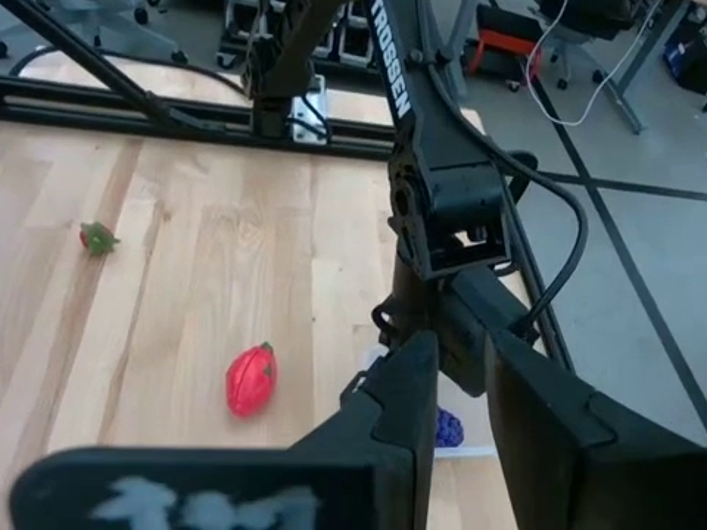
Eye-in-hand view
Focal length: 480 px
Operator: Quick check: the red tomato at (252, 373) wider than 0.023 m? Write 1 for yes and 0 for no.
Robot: 1
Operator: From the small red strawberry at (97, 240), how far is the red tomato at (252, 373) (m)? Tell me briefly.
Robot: Looks like 0.245 m.
